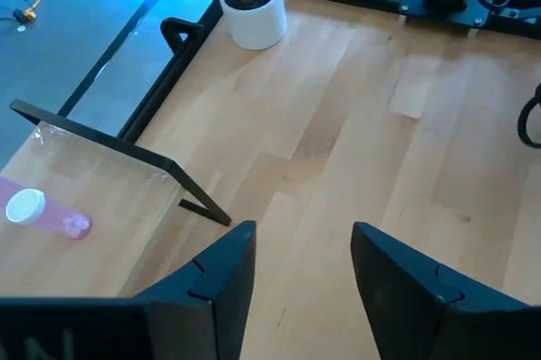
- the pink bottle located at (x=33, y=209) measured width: 2.3 centimetres
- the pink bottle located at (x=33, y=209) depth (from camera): 23.6 centimetres
